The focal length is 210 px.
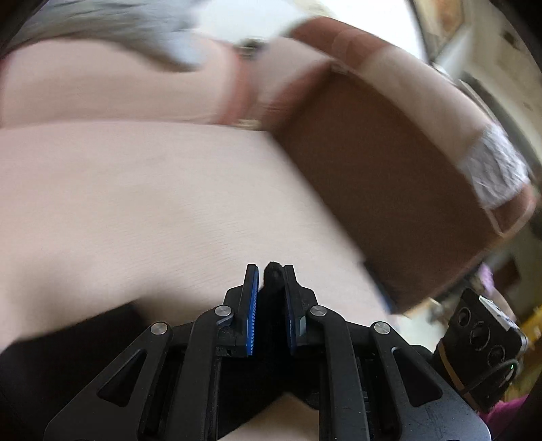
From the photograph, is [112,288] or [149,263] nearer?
[112,288]

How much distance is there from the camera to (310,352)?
65 mm

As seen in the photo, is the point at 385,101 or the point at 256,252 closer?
the point at 256,252

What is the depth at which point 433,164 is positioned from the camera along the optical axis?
373 millimetres

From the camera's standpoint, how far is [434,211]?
38.6 centimetres

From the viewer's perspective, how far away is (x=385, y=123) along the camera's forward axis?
0.45 meters

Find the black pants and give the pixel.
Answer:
(273, 275)

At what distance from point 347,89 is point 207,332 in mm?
694

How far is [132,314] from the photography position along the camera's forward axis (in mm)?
161

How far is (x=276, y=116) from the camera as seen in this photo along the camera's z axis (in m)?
0.65

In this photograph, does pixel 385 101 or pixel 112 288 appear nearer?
pixel 112 288

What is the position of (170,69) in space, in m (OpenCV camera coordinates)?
(-0.221, -0.344, 0.340)

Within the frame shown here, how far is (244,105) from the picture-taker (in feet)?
1.87

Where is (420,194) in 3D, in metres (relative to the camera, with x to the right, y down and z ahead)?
(0.375, -0.068, 0.410)

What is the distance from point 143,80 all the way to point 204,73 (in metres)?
0.15

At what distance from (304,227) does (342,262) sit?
0.383 ft

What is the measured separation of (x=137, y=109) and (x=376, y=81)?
2.079 feet

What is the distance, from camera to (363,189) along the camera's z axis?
51.9 centimetres
